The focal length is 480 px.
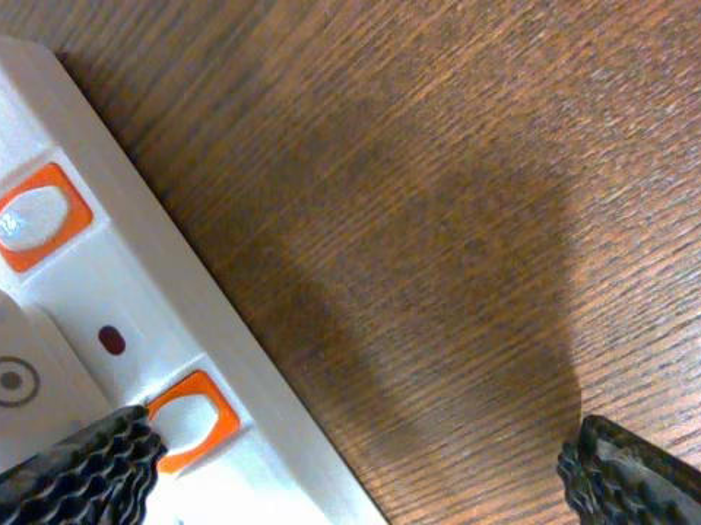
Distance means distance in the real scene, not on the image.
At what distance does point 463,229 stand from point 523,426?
45 mm

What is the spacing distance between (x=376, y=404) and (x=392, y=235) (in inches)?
1.61

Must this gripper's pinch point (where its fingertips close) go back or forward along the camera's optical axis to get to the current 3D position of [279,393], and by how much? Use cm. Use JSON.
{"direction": "forward", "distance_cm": 1.8}

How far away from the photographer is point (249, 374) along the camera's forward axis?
0.353ft

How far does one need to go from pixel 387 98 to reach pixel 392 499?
0.310ft

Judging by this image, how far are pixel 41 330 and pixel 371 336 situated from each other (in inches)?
2.63

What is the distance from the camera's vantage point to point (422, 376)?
0.351 feet

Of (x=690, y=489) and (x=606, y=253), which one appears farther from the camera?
(x=606, y=253)

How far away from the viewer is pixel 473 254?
0.317 ft

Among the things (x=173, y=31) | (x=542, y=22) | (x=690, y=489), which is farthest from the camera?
(x=173, y=31)

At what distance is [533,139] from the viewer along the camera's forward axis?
0.289 ft

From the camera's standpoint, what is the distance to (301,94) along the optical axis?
0.10 metres

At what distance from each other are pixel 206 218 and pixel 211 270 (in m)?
0.01

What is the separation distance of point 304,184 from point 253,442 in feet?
0.19

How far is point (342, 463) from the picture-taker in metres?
0.12

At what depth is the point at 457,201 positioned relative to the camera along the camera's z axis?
0.10m

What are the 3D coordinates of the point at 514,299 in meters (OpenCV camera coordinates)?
(0.034, 0.008, 0.096)

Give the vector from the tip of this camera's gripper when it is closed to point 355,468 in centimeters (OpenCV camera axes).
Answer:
(-0.2, 1.7, 2.3)

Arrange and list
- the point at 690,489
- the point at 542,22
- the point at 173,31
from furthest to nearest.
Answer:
the point at 173,31, the point at 542,22, the point at 690,489

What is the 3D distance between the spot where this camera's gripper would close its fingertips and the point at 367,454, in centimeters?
2.5

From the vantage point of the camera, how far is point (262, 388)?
4.27 inches

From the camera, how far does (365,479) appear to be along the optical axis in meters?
0.12

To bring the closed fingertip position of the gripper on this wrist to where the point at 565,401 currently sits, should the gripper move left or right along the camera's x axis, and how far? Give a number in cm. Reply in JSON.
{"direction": "right", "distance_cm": 4.2}

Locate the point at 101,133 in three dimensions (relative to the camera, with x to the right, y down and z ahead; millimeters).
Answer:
(-59, -31, 114)

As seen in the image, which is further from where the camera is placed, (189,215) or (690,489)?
(189,215)

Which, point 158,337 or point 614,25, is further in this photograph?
point 158,337

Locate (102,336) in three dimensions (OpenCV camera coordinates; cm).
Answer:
(-5.2, 1.6, 10.2)
